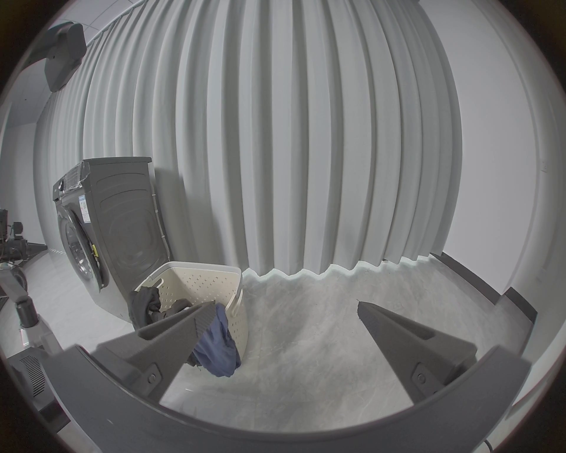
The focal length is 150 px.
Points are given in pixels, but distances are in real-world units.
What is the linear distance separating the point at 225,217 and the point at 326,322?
0.787m

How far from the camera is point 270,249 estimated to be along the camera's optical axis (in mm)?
987

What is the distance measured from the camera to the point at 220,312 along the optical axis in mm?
337

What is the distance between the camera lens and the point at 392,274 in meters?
0.956

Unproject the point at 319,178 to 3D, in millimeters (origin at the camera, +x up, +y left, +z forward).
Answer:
(267, -206, 826)

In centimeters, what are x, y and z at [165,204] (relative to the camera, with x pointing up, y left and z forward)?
(13.3, 73.8, 80.9)

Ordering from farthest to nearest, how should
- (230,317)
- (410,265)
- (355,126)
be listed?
1. (410,265)
2. (355,126)
3. (230,317)

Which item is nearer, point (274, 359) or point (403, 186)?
point (274, 359)

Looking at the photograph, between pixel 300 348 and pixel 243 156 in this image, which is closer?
pixel 300 348

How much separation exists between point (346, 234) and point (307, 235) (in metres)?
0.261

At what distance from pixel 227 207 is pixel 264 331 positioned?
677 mm

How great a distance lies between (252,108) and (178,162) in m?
0.563

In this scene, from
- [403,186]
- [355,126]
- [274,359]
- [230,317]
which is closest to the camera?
[230,317]

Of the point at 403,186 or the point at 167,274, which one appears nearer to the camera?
the point at 167,274

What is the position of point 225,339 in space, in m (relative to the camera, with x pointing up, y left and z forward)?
(-0.276, 0.140, 0.306)

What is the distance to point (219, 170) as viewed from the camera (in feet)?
2.558

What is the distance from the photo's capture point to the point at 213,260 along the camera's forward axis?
39.58 inches

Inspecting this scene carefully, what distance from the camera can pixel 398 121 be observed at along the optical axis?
0.680 meters

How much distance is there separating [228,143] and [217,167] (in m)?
0.145

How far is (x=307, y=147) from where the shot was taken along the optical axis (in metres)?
0.803

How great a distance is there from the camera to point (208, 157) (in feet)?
2.687

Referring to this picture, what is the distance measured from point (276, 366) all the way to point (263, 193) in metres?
0.828

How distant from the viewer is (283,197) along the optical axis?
0.862 metres
